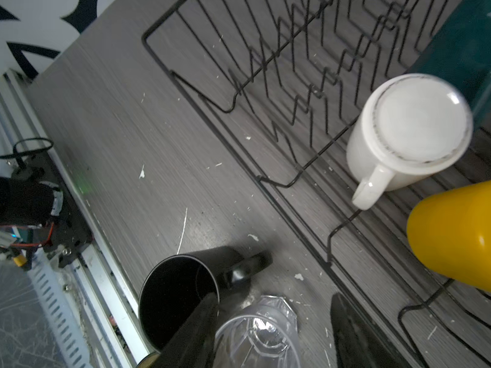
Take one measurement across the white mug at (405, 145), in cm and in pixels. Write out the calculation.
Real size ≈ 8.0 cm
Opposite edges: (376, 89), (423, 178)
Size in the image = √((423 - 376)² + (178 - 89)²) = 101 px
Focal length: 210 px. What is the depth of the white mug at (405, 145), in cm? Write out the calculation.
Distance from the camera = focal length × real size / size in the image = 210 × 8.0 / 101 = 16.6 cm
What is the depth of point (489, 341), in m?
0.217
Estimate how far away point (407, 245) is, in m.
0.245
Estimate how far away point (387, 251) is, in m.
0.248
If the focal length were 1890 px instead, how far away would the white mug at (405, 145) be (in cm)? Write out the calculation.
Distance from the camera = focal length × real size / size in the image = 1890 × 8.0 / 101 = 149.7 cm
